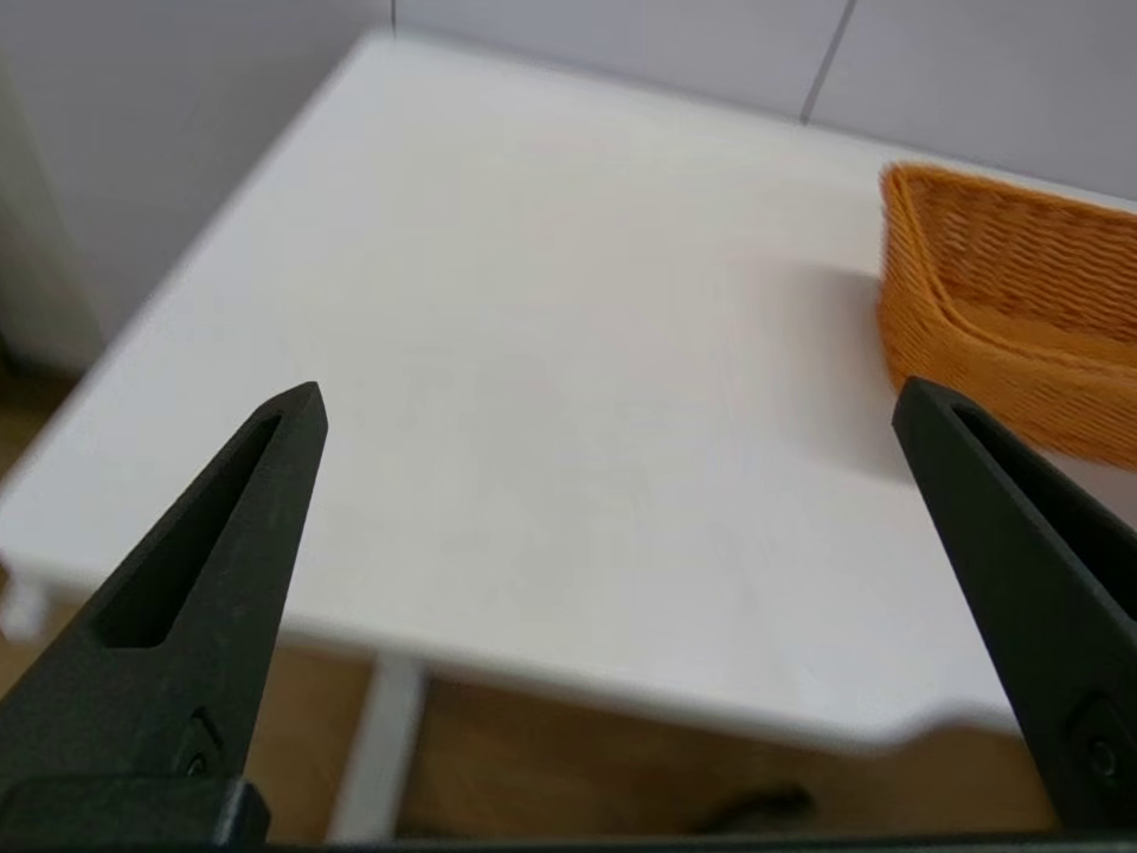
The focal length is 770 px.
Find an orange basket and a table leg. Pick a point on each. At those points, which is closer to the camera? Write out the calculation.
Orange basket: pixel (1115, 324), depth: about 55.9 cm
Table leg: pixel (383, 748), depth: about 93.9 cm
Compare the depths: 55.9 < 93.9
Closer: orange basket
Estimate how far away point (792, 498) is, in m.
0.414
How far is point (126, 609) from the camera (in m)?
0.078
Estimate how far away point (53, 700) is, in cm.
6.7
